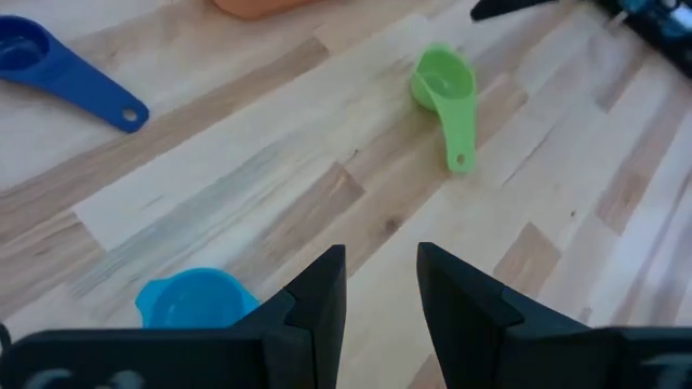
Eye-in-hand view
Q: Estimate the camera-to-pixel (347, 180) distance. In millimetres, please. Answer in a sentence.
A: Its depth is about 320 millimeters.
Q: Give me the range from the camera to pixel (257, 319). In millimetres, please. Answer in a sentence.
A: I'd say 62 millimeters.
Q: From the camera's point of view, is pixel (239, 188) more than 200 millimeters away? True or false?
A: true
